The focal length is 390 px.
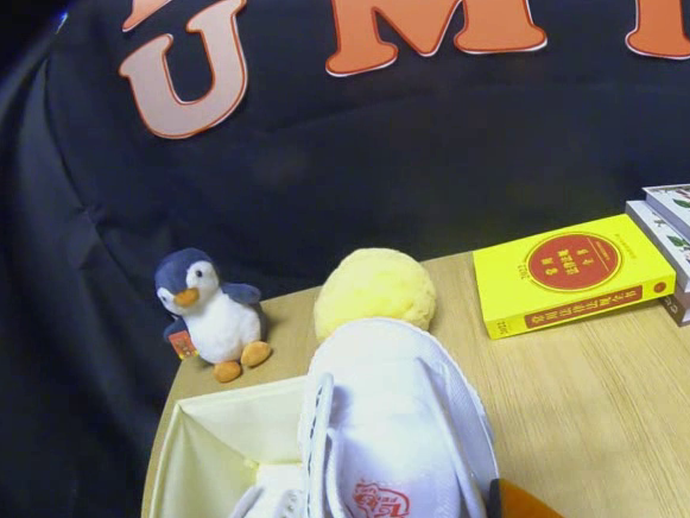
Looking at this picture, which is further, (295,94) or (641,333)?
(295,94)

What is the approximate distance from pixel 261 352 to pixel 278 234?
0.310m

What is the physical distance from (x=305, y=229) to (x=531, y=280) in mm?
460

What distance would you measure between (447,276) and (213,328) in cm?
38.5

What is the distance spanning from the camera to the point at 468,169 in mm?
651

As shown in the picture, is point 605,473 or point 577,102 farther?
point 577,102

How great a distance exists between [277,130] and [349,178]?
176mm

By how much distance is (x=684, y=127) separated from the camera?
49.8 centimetres

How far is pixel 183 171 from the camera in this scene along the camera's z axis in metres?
0.762

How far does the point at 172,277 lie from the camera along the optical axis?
52.8 cm

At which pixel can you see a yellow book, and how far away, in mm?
(569,273), 451 mm

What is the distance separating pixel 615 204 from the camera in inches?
24.06

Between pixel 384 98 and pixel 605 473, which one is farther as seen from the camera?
pixel 384 98

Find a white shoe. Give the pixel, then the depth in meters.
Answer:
(391, 440), 0.124 meters

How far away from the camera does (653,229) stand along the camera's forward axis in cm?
46.1

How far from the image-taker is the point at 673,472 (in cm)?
21.5

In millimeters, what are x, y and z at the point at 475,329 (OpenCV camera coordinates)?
(174, 109, 494)

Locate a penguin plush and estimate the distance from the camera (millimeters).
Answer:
(213,309), 566 millimeters

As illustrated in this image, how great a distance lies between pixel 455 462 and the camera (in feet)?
0.363

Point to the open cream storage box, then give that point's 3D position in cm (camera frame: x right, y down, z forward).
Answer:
(201, 463), at (-16.5, 21.5, 32.5)

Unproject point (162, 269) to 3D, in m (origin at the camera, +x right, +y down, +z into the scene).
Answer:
(-0.278, 0.003, 0.539)

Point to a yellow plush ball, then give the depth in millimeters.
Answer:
[377, 291], 458 millimeters
